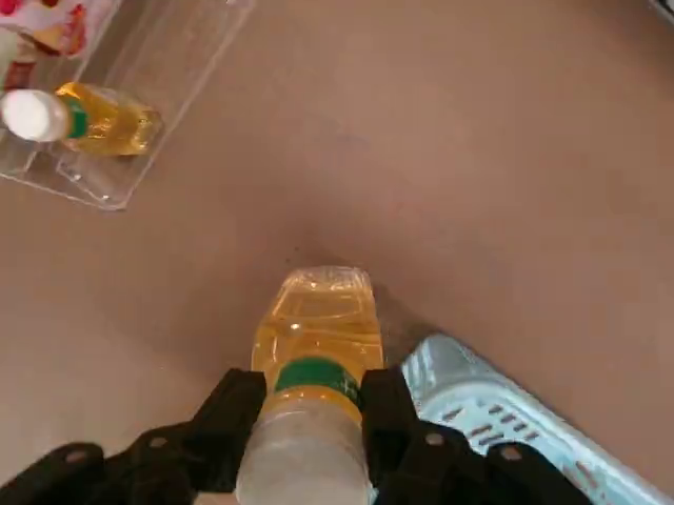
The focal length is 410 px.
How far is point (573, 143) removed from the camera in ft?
1.541

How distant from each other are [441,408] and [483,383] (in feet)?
0.141

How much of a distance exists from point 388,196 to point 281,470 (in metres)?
0.416

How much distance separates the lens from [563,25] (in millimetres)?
442

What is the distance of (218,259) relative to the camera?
520mm

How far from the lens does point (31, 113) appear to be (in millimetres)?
327

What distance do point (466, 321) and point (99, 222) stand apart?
48.6cm

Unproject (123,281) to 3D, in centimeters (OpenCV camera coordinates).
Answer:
(-28.4, 3.2, 53.2)

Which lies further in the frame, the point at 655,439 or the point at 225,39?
the point at 655,439

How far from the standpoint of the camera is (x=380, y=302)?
20.66 inches

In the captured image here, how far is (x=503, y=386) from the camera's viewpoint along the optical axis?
0.352m

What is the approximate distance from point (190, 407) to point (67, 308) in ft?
0.698

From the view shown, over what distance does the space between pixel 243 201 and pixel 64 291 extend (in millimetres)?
276

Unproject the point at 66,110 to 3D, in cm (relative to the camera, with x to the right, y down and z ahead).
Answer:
(-23.5, -12.6, 34.7)

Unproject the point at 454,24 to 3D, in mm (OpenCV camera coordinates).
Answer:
(126, -256, 446)

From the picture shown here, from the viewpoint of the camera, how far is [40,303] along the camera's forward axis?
54.3 cm

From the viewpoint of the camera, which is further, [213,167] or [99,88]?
[213,167]

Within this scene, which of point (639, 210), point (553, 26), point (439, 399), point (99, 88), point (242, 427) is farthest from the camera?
point (639, 210)

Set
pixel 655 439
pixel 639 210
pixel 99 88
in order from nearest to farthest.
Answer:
pixel 99 88 → pixel 639 210 → pixel 655 439

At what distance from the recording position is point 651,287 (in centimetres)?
50.6

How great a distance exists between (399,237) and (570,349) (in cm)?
27.2

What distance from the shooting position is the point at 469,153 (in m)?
0.477

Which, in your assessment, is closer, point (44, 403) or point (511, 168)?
point (511, 168)
